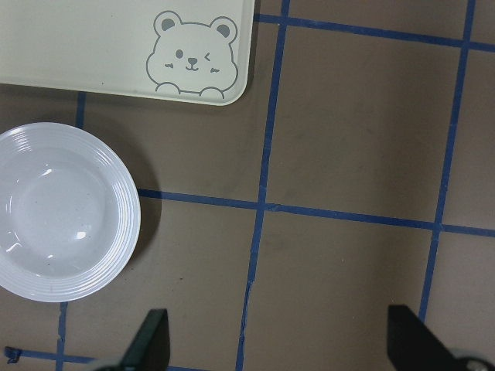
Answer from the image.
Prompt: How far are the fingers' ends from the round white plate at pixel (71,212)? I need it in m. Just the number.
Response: 0.391

